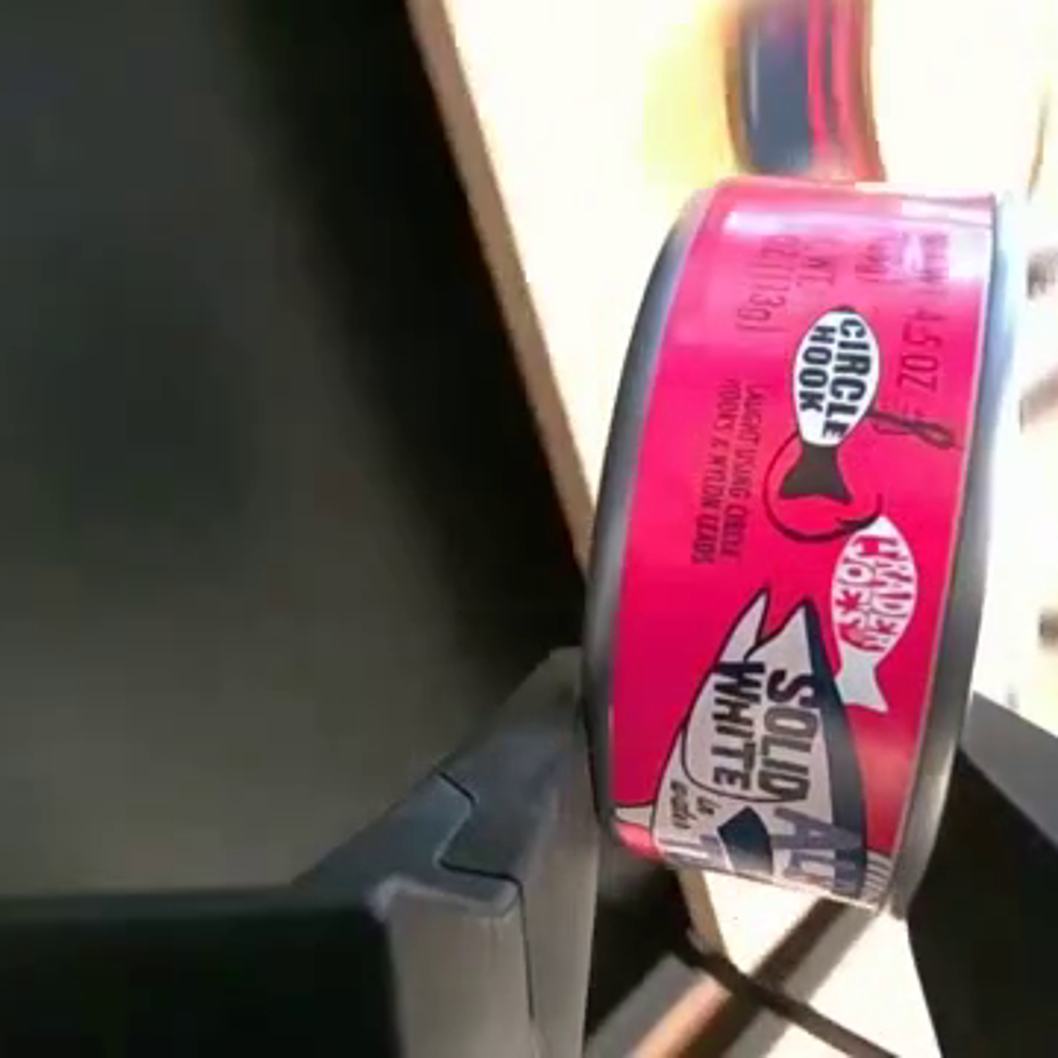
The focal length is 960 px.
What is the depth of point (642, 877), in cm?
29.8
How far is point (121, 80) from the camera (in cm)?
18.1
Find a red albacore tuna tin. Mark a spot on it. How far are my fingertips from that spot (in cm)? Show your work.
Where the fingertips would meet: pixel (755, 698), depth ≈ 10.9 cm
Red albacore tuna tin: pixel (783, 618), depth ≈ 7.4 cm
Forward = object depth - fingertip depth = 7.4 - 10.9 = -3.5 cm
Right of the fingertips ≈ -0.1 cm
Down from the fingertips ≈ -1.2 cm
Straight-line distance = √(forward² + right² + down²) = √((-3.5)² + (-0.1)² + (-1.2)²) = 3.7 cm
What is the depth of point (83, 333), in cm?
18.0
